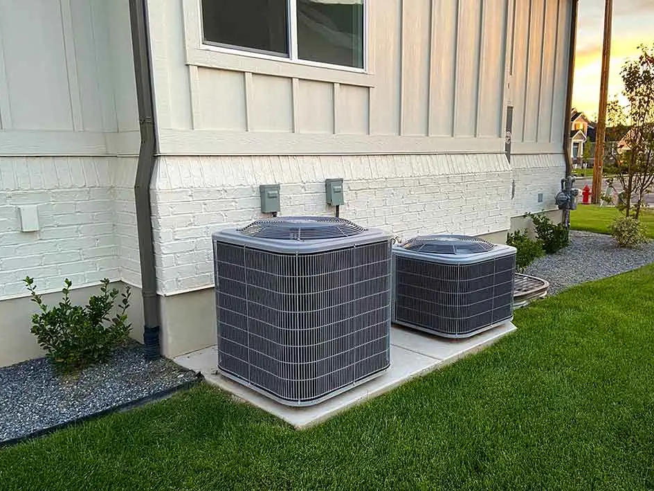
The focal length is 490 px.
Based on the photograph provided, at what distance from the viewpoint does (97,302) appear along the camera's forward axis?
11.9 feet

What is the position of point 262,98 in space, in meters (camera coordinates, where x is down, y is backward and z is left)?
(-1.20, -4.01, 0.52)

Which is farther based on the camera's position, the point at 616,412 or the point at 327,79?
the point at 327,79

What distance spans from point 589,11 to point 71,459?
618 inches

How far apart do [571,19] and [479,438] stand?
345 inches

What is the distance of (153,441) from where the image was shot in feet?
8.66

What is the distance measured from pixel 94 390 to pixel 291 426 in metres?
1.38

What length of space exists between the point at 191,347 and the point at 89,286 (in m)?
0.95

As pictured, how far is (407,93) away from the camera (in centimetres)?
517

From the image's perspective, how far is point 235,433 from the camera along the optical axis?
2.71 metres

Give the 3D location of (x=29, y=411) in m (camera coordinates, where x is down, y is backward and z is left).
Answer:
(0.99, -2.96, 1.79)

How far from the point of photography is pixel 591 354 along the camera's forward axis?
3.76m

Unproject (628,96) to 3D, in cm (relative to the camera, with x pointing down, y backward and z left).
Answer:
(-268, -880, -542)

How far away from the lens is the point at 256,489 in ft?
7.45

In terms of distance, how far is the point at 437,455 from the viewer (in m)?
2.53

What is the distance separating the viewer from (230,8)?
12.4 feet

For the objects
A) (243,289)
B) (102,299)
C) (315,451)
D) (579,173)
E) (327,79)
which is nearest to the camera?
(315,451)

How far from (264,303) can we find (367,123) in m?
2.58

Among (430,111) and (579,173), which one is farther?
(579,173)

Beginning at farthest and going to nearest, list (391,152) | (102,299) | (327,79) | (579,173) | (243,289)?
1. (579,173)
2. (391,152)
3. (327,79)
4. (102,299)
5. (243,289)

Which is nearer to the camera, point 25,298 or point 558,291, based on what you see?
point 25,298

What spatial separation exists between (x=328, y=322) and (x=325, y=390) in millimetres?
428

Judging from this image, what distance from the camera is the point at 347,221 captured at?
3362 millimetres
